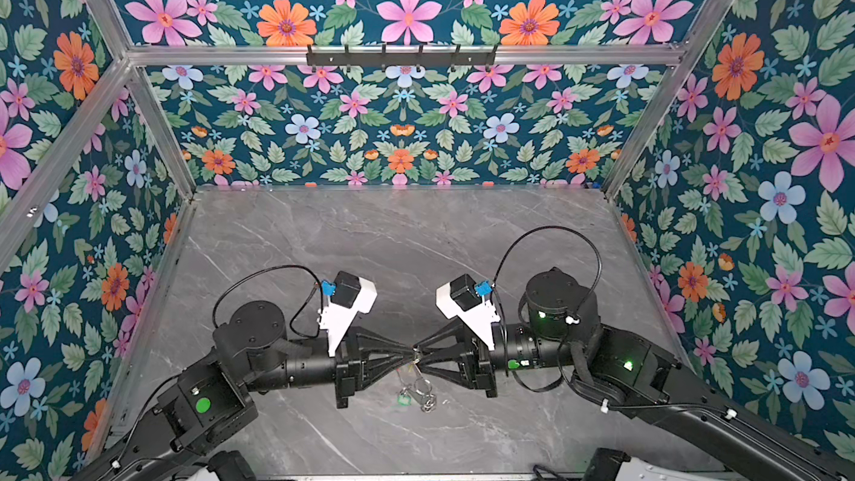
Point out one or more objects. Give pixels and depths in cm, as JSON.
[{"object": "black hook rail", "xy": [382, 57], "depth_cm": 93.6}]
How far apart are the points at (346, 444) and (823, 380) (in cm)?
78.2
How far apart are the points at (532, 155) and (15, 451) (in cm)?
123.1
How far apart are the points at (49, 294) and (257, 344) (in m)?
0.56
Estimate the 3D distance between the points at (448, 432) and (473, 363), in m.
0.38
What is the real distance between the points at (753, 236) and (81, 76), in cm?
129.0
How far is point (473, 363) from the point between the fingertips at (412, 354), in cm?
7.6
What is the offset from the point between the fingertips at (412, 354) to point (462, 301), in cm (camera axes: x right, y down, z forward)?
5.5, -7.3, -4.1
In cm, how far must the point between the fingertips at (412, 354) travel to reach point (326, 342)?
11.1
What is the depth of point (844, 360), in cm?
65.5
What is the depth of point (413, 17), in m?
0.90
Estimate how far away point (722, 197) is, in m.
0.88
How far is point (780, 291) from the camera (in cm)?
75.7
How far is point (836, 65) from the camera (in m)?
0.66
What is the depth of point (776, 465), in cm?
41.8
